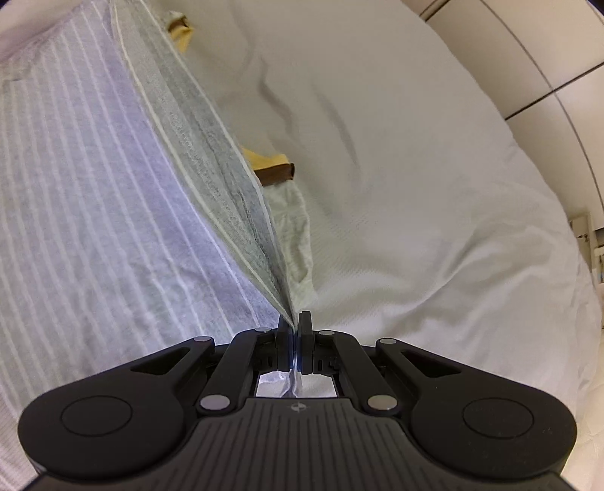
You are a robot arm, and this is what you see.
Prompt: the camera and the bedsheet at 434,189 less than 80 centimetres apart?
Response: yes

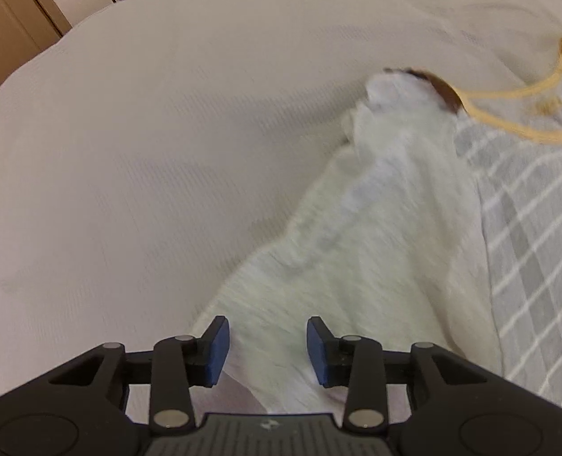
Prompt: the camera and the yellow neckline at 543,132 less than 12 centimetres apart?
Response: no

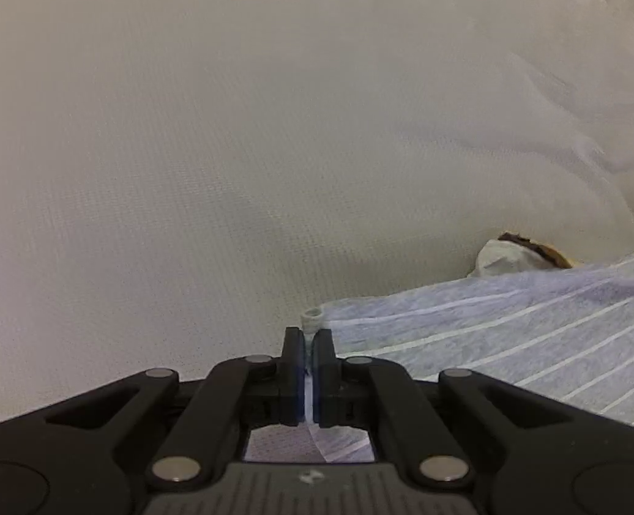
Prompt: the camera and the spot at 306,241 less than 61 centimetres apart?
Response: yes

